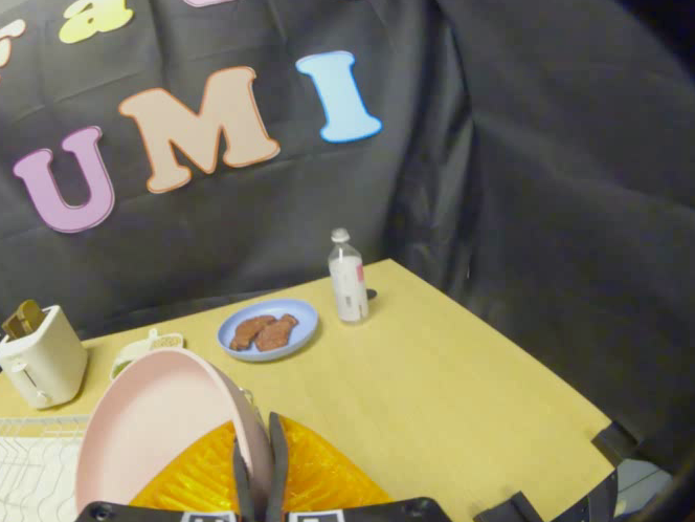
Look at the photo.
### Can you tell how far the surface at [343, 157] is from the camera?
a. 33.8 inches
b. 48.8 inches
a

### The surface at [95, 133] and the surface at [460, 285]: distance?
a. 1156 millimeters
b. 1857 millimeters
a

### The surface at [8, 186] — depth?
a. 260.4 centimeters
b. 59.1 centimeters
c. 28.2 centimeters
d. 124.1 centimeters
b

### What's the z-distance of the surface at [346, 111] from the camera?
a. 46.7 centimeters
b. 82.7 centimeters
b

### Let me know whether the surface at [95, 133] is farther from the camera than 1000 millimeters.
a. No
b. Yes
a

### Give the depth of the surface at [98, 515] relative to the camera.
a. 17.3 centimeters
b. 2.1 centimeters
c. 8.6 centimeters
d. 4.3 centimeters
d

